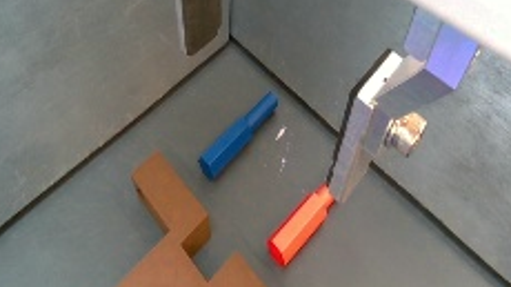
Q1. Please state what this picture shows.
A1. The picture shows a grey bin containing a blue peg-like piece, a red peg-like piece and an angular brown object, with part of a gripper reaching in from the upper right.

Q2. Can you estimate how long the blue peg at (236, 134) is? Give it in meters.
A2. 0.101 meters

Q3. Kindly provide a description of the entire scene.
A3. The view looks down into the corner of a grey bin with dark seams where its sides meet the floor. A blue piece and a red piece, each with a narrower end, lie on the floor near an angular brown object. A metal gripper finger with a bluish-purple part above it extends from the upper right towards the red piece.

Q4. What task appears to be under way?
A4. The gripper appears to be picking up the red piece.

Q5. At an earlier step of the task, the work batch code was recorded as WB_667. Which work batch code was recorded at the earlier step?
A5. WB_667

